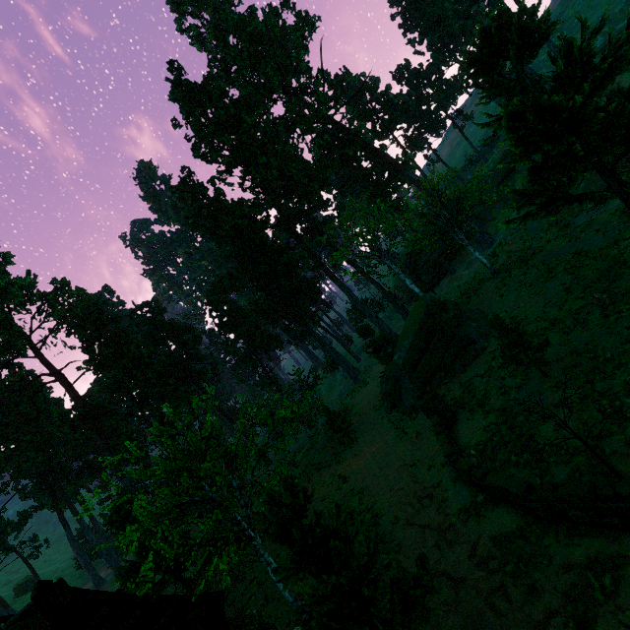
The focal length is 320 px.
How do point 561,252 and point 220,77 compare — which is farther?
point 220,77

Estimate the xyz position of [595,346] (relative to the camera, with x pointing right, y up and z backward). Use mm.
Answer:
(12232, -1354, -13758)

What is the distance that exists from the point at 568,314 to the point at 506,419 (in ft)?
25.9

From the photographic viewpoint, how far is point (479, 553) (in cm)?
995

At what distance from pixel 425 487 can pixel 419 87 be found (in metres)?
63.6

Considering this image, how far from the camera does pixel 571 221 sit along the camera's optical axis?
27031mm

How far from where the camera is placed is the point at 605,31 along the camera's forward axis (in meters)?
50.2

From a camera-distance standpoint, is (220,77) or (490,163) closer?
(220,77)

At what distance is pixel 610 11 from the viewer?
50375mm

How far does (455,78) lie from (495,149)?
57.2ft

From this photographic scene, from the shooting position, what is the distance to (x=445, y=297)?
36344mm

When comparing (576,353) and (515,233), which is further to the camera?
(515,233)

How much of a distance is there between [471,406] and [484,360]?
4137 millimetres

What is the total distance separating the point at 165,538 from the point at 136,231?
78.9 metres

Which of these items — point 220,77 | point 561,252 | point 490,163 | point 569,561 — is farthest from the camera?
point 490,163

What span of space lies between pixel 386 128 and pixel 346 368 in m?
44.3

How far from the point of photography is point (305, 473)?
26.7m

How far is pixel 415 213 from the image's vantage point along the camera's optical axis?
27.1 m

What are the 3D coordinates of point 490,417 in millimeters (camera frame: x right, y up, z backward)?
(8393, -4914, -15047)

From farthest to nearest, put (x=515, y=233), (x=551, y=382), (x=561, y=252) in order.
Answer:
(x=515, y=233)
(x=561, y=252)
(x=551, y=382)

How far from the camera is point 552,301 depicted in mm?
18891

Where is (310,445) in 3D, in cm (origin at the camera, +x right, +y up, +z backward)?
(-46, -1366, -3300)

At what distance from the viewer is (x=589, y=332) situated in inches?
589
